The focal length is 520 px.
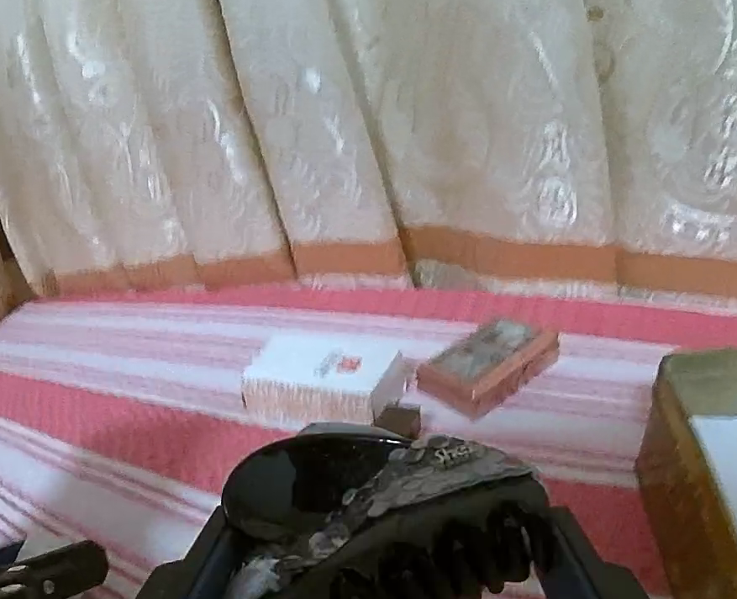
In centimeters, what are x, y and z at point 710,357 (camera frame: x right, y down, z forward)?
(13.9, 1.9, 17.6)

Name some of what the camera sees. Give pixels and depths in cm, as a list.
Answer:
- open tin (678, 474): 14.3 cm

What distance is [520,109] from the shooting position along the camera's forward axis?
0.967ft

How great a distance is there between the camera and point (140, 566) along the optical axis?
182 millimetres

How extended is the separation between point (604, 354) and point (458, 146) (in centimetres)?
16.5

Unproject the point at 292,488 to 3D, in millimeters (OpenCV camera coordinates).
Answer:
(-16, 38, 99)

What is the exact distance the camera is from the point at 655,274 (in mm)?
322

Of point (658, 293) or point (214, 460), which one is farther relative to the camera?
point (658, 293)

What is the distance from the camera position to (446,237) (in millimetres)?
378

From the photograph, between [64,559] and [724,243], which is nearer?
[64,559]

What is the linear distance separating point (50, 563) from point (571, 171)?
1.106 feet

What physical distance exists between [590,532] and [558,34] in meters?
0.26

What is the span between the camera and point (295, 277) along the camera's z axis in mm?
414

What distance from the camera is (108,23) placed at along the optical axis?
0.36m

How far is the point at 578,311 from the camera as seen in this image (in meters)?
0.32

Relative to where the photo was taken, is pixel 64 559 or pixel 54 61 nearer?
pixel 64 559

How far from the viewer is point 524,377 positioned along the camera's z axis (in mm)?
257

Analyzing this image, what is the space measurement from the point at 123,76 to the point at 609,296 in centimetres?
42.3
